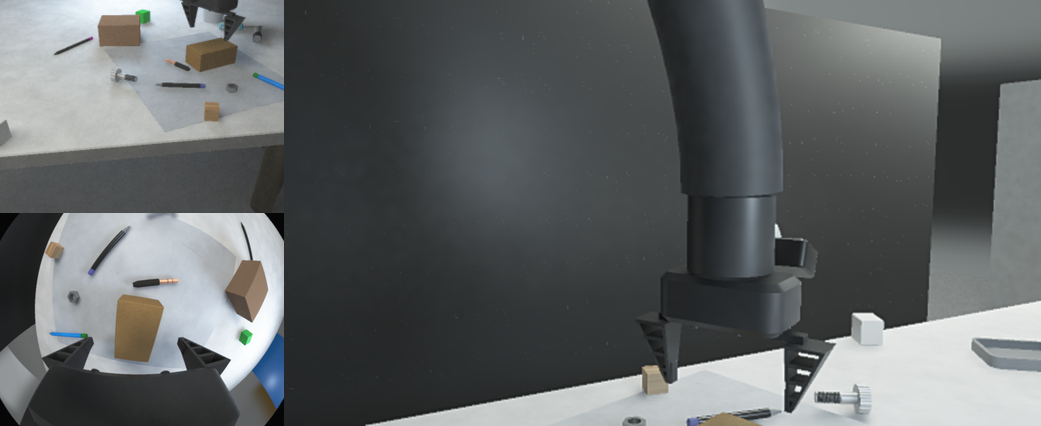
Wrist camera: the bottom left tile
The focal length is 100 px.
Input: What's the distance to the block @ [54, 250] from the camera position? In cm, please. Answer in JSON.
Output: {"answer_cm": 9.3}
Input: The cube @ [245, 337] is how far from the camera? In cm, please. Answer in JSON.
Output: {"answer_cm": 17.2}
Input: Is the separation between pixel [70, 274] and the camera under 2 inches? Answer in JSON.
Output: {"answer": false}
